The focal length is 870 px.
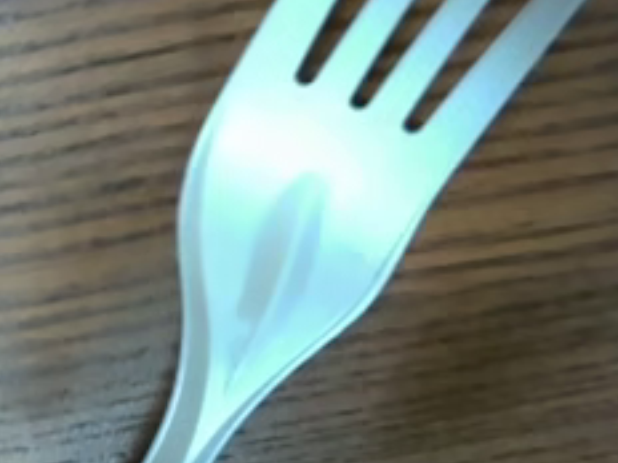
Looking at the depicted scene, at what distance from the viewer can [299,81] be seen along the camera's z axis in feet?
0.312

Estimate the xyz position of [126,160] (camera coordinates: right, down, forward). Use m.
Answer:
(-0.021, -0.008, 0.098)

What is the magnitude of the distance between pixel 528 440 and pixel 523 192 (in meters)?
0.034

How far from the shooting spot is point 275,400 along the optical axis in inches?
4.36

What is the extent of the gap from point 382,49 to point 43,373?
0.186 feet

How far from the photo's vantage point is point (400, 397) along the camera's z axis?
11.1cm

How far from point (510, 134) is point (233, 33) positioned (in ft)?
0.107

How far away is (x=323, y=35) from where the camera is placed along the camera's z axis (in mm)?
95

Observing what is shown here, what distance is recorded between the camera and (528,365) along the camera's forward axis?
0.111 metres

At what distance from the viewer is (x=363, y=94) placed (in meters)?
0.097

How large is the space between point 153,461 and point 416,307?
0.127 ft

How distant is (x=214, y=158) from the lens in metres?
0.095

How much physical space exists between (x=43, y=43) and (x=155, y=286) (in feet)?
0.101

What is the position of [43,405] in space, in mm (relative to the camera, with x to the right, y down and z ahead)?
(-35, 23, 108)

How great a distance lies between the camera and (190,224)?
0.317 ft

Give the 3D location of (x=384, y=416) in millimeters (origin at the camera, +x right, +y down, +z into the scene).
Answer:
(10, 24, 112)

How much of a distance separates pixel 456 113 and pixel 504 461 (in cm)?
4.8

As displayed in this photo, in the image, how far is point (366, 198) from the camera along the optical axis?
98 mm
